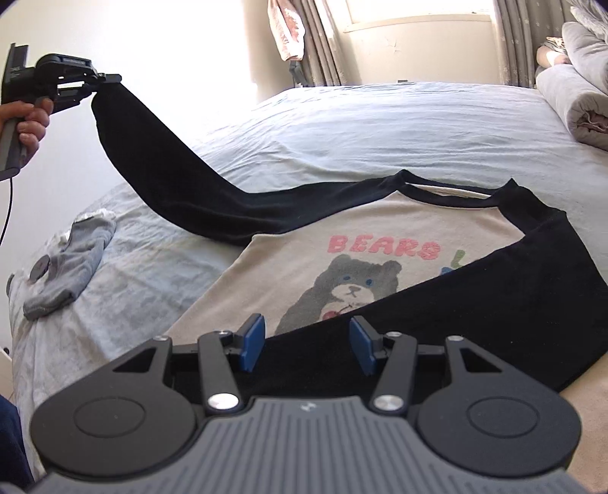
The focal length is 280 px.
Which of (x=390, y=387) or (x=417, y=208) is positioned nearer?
(x=390, y=387)

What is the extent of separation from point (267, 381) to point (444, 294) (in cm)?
14.5

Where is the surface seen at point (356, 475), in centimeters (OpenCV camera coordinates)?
(0.9, 3.8, 3.6)

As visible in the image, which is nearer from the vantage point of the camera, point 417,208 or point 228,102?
point 417,208

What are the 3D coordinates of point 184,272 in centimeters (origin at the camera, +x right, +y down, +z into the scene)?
(-15.1, 2.4, 32.9)

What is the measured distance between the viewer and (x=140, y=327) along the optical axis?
26.9 centimetres

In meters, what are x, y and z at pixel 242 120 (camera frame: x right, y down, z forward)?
(-0.289, -0.599, 1.161)

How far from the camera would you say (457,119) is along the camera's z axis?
1.829ft

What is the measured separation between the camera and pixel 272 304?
0.25 metres

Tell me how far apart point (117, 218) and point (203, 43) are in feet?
5.80

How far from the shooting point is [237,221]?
36.2 centimetres

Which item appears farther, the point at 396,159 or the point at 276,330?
the point at 396,159

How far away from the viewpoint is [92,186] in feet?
4.03

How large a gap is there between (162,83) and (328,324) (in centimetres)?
194.1

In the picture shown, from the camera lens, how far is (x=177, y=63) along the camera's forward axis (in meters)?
1.47

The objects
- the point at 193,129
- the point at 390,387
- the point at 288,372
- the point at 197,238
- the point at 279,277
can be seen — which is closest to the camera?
the point at 390,387

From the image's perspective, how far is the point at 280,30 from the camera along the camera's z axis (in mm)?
1824

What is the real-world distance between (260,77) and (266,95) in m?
0.18

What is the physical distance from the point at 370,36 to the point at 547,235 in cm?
248.9

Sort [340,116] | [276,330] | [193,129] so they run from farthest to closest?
[193,129] → [340,116] → [276,330]

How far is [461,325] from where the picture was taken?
0.17 metres

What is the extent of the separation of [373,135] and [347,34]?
7.152 feet

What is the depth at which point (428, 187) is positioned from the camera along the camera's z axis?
0.33m
